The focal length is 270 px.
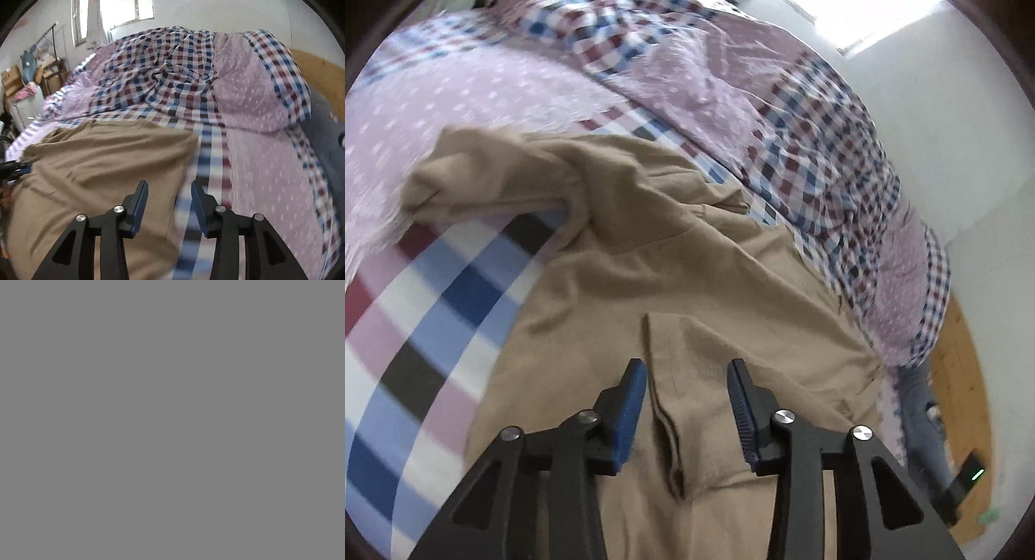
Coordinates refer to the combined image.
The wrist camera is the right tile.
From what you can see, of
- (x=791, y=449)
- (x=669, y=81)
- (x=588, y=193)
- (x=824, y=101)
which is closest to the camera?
(x=791, y=449)

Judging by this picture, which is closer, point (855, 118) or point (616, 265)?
point (616, 265)

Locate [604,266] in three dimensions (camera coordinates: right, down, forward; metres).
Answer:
(-0.041, -0.017, 0.133)

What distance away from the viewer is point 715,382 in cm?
15.3

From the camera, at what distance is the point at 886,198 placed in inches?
24.10

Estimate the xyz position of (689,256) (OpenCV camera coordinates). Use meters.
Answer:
(0.004, -0.027, 0.167)

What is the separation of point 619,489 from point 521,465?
5.6cm

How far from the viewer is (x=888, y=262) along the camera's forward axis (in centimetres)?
61.7

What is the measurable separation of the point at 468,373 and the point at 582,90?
0.309m

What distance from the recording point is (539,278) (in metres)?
0.113

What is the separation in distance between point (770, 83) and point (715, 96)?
188 millimetres

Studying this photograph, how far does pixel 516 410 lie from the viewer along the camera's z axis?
3.30 inches

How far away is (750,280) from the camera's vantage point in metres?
0.207

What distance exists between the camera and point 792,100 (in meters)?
0.403

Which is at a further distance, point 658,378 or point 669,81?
point 669,81

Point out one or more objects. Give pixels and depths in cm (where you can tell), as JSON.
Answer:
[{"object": "rumpled quilt", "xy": [755, 107], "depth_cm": 38.1}, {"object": "checked bed sheet", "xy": [431, 310]}, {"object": "tan shirt", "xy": [646, 267], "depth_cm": 15.2}]

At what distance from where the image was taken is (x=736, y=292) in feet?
0.661

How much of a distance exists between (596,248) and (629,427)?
0.092 meters
